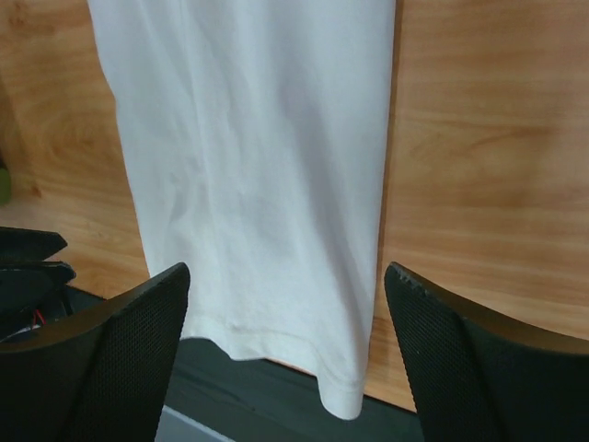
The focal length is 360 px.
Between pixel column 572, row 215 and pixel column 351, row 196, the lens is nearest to pixel column 572, row 215.
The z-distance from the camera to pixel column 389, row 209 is 19.8 centimetres.
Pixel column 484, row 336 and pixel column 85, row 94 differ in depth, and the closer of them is pixel column 484, row 336.
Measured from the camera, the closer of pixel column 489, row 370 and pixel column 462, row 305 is pixel column 489, row 370.
